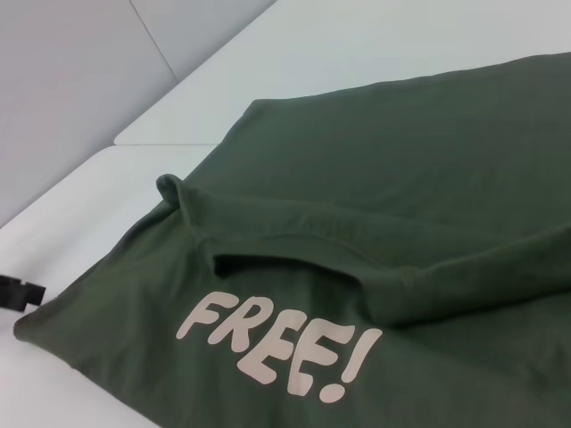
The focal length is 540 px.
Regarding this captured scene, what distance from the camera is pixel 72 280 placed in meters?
0.559

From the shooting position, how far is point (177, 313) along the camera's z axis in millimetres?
417

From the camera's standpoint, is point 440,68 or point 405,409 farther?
point 440,68

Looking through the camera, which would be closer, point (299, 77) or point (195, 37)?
point (299, 77)

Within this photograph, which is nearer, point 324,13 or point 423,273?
point 423,273

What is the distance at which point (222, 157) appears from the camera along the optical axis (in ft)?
2.083

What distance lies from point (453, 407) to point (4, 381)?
0.387m

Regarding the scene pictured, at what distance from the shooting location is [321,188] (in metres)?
0.475

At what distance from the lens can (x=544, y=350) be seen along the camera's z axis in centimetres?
26.0

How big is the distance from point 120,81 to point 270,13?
347 mm

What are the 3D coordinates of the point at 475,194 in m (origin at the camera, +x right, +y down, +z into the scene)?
(0.128, -0.014, 0.376)

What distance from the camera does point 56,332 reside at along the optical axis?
475mm

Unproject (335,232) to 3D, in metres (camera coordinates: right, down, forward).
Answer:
(0.033, 0.013, 0.410)

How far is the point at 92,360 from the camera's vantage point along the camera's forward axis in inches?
16.42

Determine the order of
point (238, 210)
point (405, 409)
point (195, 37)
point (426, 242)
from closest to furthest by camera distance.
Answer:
point (405, 409) < point (426, 242) < point (238, 210) < point (195, 37)

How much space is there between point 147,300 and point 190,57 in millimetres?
671

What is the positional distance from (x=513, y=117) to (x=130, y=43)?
2.276ft

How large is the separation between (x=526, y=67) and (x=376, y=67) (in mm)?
195

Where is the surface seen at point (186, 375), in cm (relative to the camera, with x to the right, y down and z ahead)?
(-6.9, 10.6, 35.8)

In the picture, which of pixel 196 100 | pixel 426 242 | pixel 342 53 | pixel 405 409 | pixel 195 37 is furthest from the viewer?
pixel 195 37

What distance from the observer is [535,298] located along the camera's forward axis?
0.938ft

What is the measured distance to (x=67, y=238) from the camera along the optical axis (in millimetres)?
650

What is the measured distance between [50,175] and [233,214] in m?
0.458
